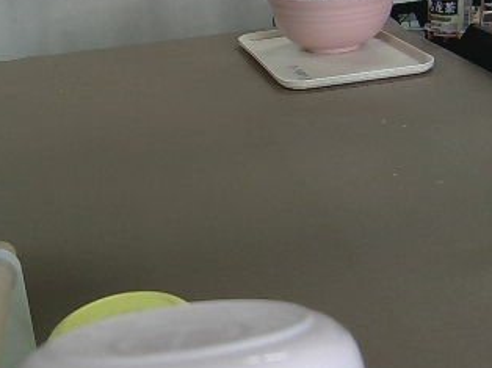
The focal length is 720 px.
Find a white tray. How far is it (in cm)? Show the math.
Pixel: (384, 55)
Endpoints: (255, 59), (432, 61)
Size in the image = sqrt((432 - 255)^2 + (61 - 59)^2) = 177 px
Real size: about 25.8 cm
Distance = focal length * real size / size in the image = 720 * 25.8 / 177 = 104.9 cm
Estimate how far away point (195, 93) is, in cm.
102.0
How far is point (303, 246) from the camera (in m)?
0.60
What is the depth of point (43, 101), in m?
1.07
